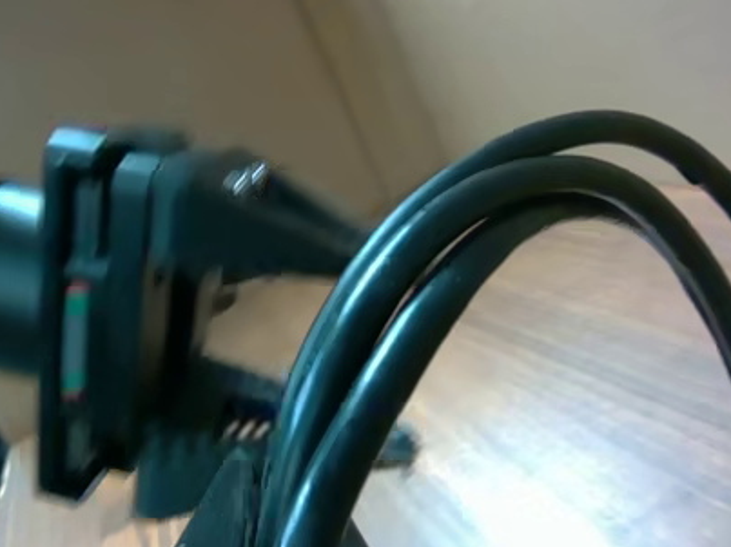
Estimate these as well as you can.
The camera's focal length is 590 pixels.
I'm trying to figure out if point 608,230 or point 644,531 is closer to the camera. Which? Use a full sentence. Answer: Out of point 608,230 and point 644,531, closest to the camera is point 644,531.
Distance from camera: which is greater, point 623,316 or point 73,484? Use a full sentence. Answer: Comparing point 623,316 with point 73,484, the object at greater depth is point 623,316.
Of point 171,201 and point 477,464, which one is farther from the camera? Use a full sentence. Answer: Depth comparison of point 477,464 and point 171,201: the farther is point 477,464.
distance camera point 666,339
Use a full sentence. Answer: In camera coordinates, point 666,339 has a depth of 463 mm.
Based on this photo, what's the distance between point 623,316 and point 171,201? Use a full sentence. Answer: The segment joining point 623,316 and point 171,201 has a length of 451 mm.
